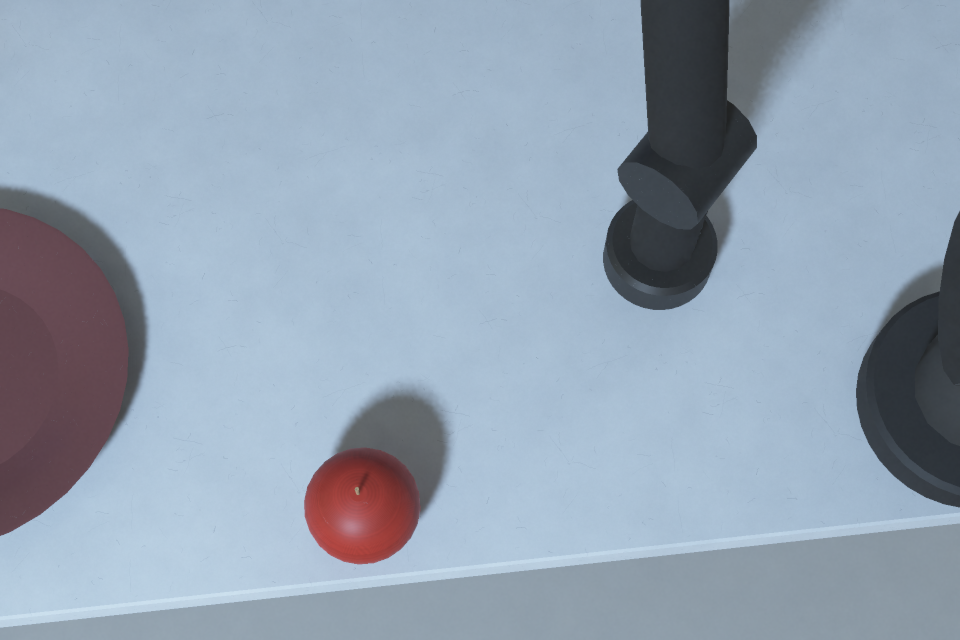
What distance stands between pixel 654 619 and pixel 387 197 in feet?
2.920

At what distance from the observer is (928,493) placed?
929mm

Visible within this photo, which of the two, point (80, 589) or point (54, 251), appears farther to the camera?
point (54, 251)

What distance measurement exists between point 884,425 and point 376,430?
0.331m

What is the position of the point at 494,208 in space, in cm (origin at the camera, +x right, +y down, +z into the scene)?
(1.0, -7.9, 101.4)

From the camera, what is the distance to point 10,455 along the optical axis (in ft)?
3.110

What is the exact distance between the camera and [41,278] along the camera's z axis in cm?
98.5

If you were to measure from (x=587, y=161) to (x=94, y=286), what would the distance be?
1.162ft

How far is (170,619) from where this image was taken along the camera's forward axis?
173.5 cm

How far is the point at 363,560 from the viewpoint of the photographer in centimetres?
88.8

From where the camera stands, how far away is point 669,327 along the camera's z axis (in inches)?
38.70

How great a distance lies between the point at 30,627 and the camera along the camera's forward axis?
1732mm

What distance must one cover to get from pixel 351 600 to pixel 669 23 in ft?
3.847

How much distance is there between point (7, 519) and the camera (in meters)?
0.917

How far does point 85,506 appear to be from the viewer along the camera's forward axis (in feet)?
3.084

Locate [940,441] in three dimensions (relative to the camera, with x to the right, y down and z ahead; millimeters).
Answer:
(295, 78, 919)

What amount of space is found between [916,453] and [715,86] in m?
0.303

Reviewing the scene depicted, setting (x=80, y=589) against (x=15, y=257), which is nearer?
(x=80, y=589)

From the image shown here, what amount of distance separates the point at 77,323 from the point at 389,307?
21.1 centimetres

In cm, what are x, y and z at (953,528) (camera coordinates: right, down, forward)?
(58.4, 25.7, 177.3)
